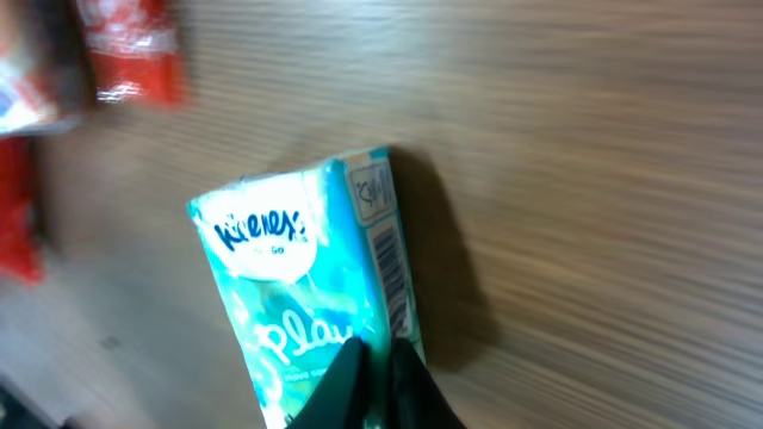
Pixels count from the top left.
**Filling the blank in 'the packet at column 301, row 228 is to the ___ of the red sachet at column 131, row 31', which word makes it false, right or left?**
Left

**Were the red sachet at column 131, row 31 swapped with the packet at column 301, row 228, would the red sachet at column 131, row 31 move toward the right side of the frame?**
Yes

